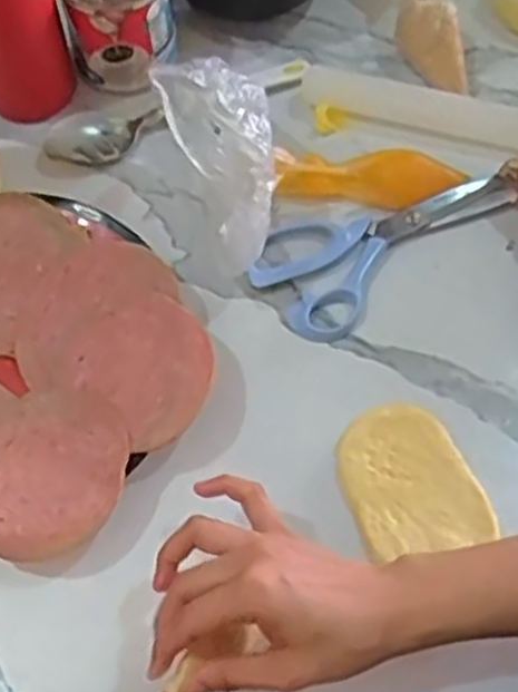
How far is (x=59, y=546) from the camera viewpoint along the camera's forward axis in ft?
1.55

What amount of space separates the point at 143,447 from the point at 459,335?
0.21m

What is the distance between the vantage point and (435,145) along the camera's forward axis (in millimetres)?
629

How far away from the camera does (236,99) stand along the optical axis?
542 mm

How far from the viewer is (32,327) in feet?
1.80

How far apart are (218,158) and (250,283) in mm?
89

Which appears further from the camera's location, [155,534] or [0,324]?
[0,324]

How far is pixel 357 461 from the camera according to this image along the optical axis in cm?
52.0

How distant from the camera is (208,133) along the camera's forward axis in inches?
20.29

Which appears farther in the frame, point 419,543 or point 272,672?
point 419,543

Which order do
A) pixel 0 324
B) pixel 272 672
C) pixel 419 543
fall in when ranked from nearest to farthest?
pixel 272 672 → pixel 419 543 → pixel 0 324

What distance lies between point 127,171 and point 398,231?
187mm

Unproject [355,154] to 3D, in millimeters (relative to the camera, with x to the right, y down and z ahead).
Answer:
(67, -132, 634)

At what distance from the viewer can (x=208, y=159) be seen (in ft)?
1.69

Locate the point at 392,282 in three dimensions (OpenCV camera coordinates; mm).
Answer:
(84, -39, 573)

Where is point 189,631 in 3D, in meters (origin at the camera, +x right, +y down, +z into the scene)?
(-0.033, 0.135, 0.416)

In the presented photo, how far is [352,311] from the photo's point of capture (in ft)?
1.86

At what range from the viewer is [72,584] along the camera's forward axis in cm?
49.6

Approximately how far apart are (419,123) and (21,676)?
1.422 ft

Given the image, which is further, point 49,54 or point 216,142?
point 49,54

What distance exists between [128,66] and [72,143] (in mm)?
65

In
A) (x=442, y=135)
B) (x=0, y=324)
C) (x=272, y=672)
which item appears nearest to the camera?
(x=272, y=672)
